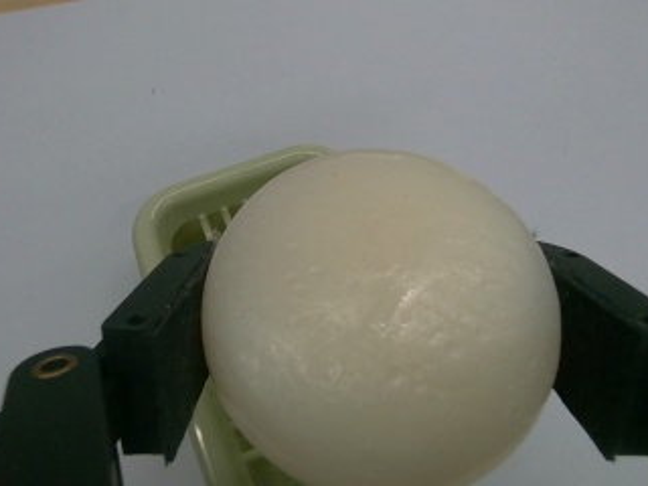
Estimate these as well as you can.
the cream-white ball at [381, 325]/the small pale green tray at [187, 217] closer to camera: the cream-white ball
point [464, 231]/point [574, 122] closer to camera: point [464, 231]
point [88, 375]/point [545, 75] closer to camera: point [88, 375]
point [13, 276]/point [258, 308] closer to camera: point [258, 308]
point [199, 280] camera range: 8.1 centimeters
